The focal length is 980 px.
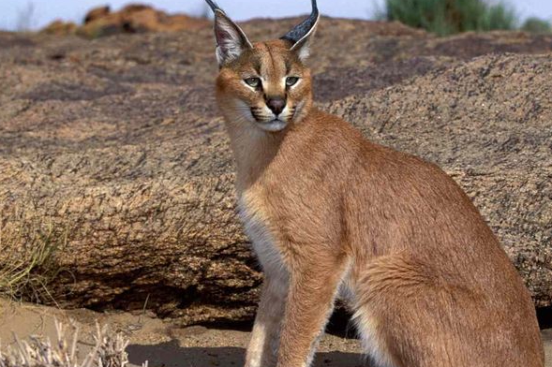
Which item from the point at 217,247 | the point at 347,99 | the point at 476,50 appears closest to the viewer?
the point at 217,247

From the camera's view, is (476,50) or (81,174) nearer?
(81,174)

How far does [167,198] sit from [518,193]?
2275mm

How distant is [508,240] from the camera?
6.07 m

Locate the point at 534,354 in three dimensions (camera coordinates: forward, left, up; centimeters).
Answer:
(506, -133, -88)

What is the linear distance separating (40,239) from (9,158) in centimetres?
96

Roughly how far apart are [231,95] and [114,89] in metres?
5.80

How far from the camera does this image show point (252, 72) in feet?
17.4

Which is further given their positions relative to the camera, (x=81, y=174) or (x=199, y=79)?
(x=199, y=79)

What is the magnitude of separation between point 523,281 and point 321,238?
143cm

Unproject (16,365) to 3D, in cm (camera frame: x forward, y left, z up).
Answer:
(394, 104, -73)

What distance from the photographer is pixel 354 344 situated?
22.4 ft

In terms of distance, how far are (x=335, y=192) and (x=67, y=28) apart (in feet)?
70.8

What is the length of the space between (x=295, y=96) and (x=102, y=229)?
6.38ft

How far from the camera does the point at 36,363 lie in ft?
13.0

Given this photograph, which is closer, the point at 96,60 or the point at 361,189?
the point at 361,189

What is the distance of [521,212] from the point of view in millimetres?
6078

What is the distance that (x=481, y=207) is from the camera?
6158mm

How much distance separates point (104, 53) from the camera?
14036 mm

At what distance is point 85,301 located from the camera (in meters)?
7.06

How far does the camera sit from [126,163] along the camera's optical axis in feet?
23.4

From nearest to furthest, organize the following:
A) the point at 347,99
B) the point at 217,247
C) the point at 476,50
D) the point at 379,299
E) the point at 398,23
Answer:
the point at 379,299 < the point at 217,247 < the point at 347,99 < the point at 476,50 < the point at 398,23

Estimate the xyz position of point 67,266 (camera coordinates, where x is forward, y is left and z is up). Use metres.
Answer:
(6.77, 1.44, -0.57)
